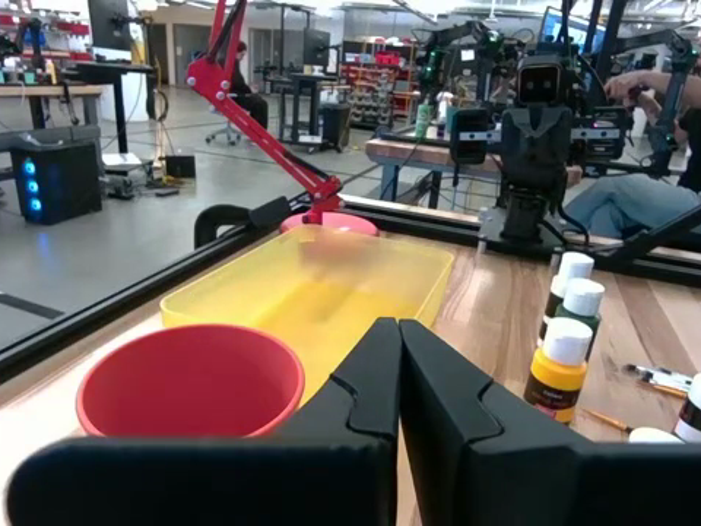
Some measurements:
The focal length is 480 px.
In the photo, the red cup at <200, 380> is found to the left of the gripper.
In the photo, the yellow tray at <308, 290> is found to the left of the gripper.
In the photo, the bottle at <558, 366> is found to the right of the gripper.
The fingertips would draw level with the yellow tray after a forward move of 40.5 centimetres.
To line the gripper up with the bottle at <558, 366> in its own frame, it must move 10.9 centimetres down.
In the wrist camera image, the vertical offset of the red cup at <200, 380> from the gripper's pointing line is 7.6 centimetres down.
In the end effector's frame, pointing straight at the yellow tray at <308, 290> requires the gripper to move down.
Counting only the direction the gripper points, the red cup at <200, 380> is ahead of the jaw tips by 10.3 centimetres.
